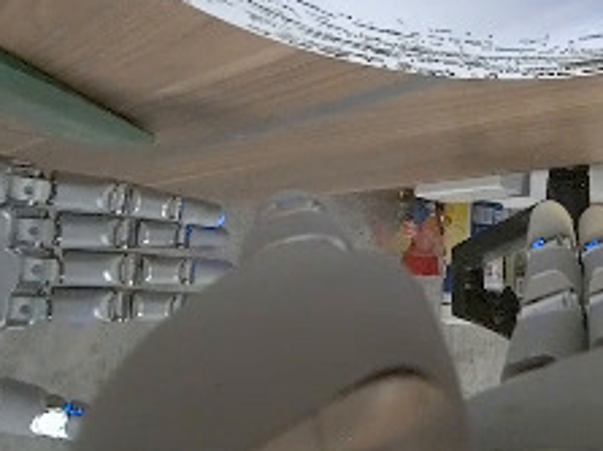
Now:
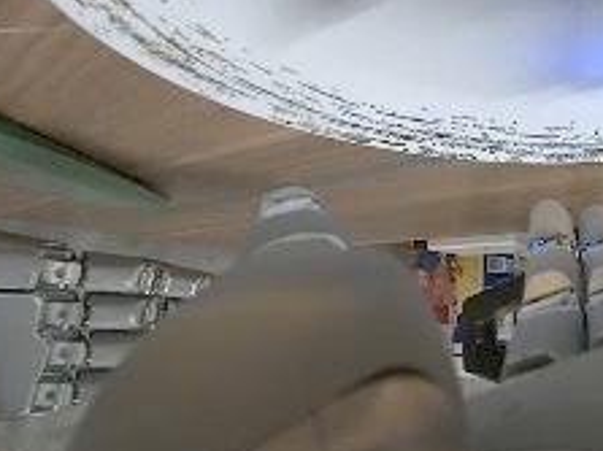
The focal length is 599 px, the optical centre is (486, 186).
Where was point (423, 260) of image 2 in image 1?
[412, 211]
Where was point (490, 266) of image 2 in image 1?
[478, 216]
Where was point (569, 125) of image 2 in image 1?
[543, 38]
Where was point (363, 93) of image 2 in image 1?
[341, 3]
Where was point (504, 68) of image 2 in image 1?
out of view
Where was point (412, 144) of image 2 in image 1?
[390, 59]
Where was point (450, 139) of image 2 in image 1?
[427, 54]
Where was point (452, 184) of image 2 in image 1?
[437, 116]
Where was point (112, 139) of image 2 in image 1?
[93, 64]
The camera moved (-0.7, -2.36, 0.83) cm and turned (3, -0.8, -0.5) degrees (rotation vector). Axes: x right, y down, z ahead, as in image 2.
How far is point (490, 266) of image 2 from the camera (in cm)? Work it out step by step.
Match in image 1: (478, 216)
Lens distortion: small, but non-square pixels can throw off triangulation
Depth ≈ 98.2 cm
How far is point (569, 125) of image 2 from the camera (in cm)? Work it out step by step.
Match in image 1: (543, 38)
Lens distortion: small, but non-square pixels can throw off triangulation
Depth ≈ 27.1 cm
